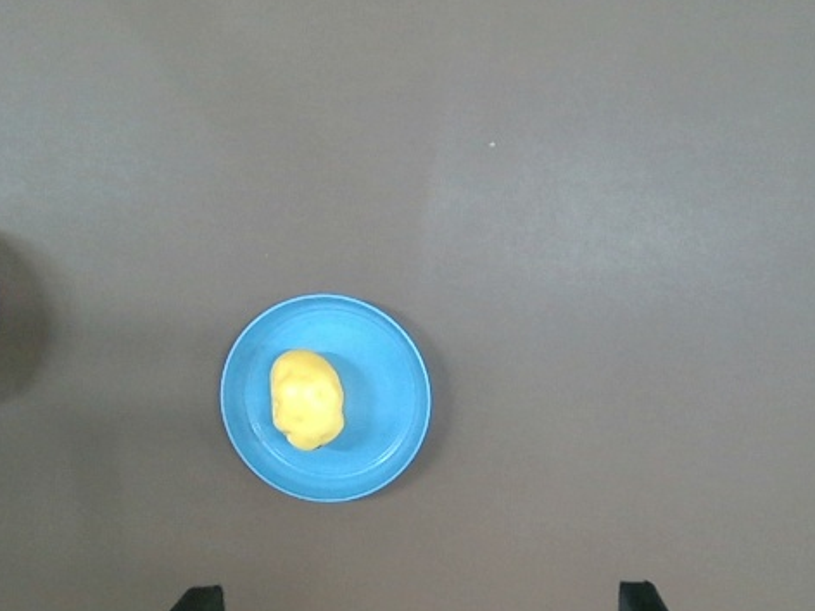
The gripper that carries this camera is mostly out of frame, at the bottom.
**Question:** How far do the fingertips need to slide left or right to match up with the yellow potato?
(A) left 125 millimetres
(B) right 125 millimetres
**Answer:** (A) left 125 millimetres

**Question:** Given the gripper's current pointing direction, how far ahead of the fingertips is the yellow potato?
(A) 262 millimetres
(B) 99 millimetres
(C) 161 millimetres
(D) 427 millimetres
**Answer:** (D) 427 millimetres

